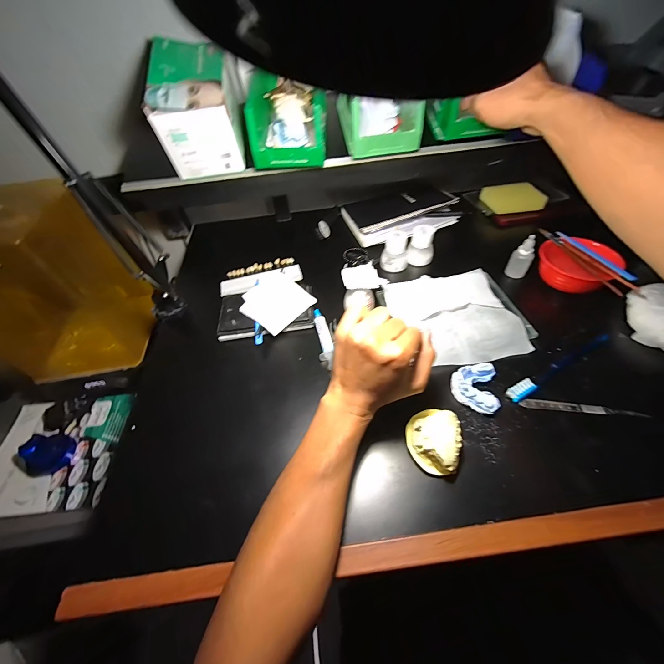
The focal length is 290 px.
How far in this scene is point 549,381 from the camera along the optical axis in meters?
0.38

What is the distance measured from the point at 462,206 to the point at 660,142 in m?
0.47

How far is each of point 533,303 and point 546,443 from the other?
22.5 centimetres

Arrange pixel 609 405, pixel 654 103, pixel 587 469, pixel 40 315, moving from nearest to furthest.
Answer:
pixel 587 469 → pixel 609 405 → pixel 654 103 → pixel 40 315

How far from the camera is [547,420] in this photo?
0.35 m

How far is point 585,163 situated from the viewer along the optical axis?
0.29 m

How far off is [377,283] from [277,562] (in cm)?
35.1

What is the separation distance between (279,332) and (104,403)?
45.1 cm

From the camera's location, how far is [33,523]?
1.605 ft

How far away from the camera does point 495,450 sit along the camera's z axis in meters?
0.34

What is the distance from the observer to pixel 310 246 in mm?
728

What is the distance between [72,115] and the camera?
503mm

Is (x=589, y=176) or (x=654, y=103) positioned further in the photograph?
(x=654, y=103)

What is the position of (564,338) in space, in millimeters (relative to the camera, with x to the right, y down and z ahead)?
(339, 10, 427)

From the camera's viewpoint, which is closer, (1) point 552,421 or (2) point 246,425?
(1) point 552,421

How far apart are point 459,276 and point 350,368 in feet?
1.04

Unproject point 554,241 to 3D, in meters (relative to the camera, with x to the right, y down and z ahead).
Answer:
(0.373, -0.152, 0.491)

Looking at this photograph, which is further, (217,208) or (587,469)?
(217,208)

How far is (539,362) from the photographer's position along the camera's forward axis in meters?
0.40

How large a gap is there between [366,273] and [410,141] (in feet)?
0.67

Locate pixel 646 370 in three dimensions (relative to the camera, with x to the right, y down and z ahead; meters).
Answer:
(0.412, 0.050, 0.384)

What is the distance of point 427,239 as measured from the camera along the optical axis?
0.53 metres

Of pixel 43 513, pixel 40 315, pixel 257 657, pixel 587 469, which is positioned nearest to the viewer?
pixel 257 657
